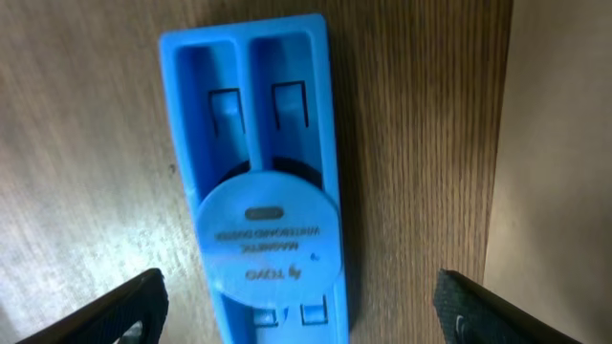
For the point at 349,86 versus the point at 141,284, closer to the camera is the point at 141,284.
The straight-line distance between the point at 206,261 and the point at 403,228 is 8 centimetres.
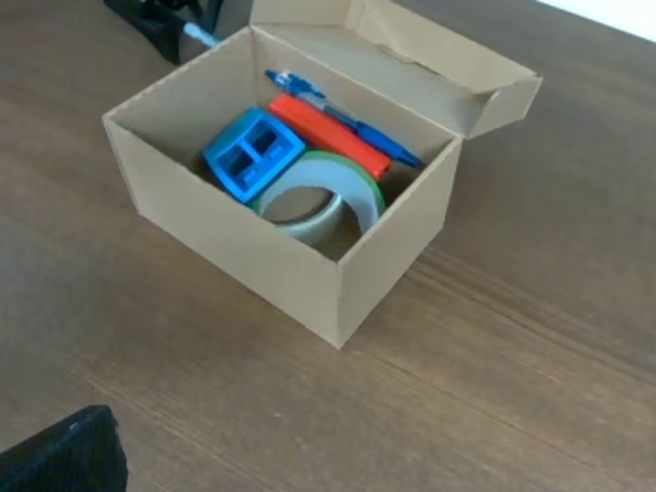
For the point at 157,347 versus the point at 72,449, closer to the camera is the point at 72,449.
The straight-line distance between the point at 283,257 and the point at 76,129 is 27 centimetres.
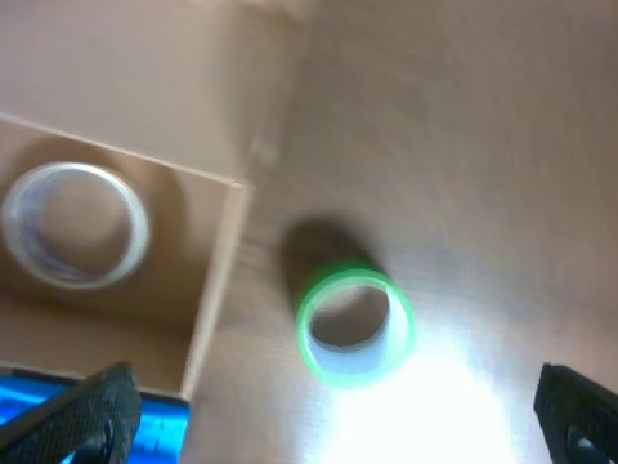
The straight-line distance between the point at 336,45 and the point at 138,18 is 14 centimetres.
